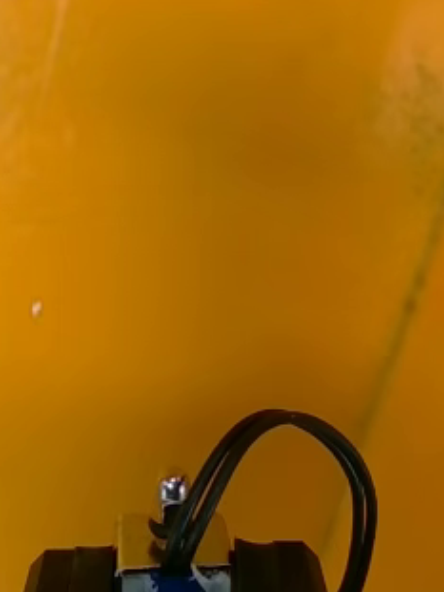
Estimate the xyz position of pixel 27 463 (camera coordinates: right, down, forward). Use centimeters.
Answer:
(-4.3, 3.7, 16.7)

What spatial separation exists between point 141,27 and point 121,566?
0.10 m

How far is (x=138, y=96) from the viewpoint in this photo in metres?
0.15

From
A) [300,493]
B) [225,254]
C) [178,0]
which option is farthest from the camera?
[300,493]

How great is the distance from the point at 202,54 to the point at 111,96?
0.067 feet

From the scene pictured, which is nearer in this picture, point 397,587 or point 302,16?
point 302,16

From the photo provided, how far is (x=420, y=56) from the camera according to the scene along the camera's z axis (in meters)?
0.16

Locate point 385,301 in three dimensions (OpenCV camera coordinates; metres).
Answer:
(0.038, 0.001, 0.177)

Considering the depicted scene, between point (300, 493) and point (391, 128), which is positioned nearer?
point (391, 128)

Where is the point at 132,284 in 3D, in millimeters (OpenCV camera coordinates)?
(-19, -3, 159)

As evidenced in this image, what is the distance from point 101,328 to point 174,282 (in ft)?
0.06

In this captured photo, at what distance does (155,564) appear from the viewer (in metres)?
0.10

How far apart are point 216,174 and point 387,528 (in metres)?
0.09

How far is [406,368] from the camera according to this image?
0.18m

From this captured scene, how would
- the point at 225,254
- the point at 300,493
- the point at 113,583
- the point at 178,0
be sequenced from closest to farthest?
the point at 113,583
the point at 178,0
the point at 225,254
the point at 300,493

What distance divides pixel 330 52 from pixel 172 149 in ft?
0.13

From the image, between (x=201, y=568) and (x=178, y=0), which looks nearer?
(x=201, y=568)

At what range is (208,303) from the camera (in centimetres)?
16.5

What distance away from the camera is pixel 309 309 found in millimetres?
172

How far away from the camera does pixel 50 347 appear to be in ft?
0.52

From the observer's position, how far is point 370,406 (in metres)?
0.18

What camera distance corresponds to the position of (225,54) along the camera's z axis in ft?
0.48

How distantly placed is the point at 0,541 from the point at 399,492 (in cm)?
9.0
